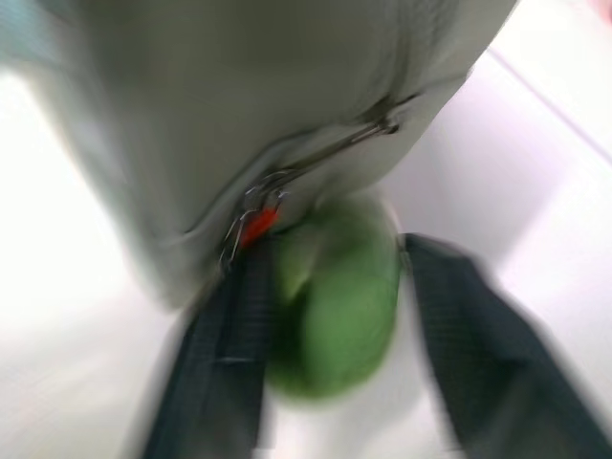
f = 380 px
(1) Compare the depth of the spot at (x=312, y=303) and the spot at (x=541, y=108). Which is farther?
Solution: spot at (x=541, y=108)
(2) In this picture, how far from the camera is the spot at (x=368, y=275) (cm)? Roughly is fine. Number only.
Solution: 8
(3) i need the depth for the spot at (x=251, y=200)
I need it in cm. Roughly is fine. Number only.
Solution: 8
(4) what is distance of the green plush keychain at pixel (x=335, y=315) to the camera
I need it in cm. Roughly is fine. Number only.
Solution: 8
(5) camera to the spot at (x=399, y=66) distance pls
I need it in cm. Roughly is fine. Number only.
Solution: 7
